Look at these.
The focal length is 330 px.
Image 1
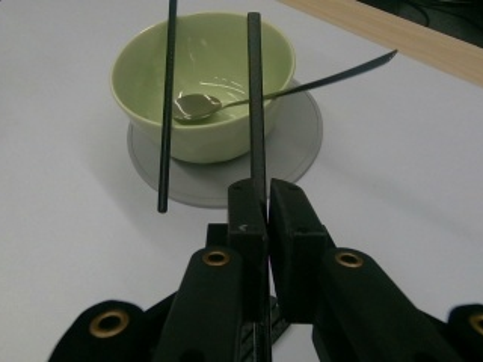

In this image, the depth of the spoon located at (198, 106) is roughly 26.0cm.
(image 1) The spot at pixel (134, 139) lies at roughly 26.6cm from the camera.
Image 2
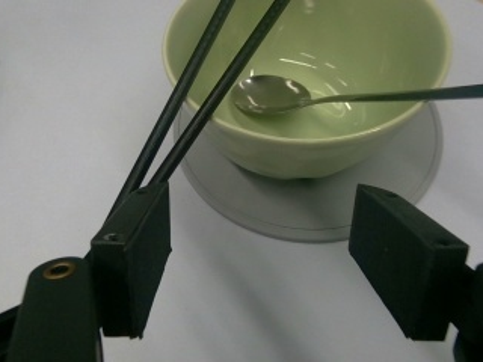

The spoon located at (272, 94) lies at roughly 19.2cm from the camera.
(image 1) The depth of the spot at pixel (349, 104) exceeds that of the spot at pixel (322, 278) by 21.9cm.
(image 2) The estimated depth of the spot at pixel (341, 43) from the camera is 19.1cm.
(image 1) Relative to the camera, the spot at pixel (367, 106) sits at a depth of 28.7cm.
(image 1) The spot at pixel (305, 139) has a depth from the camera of 26.1cm.
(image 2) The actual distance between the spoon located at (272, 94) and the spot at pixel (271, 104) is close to 0.8cm.
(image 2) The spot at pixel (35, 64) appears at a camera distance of 24.5cm.
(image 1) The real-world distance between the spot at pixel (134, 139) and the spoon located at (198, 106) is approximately 5.9cm.
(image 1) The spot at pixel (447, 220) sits 22.3cm from the camera.
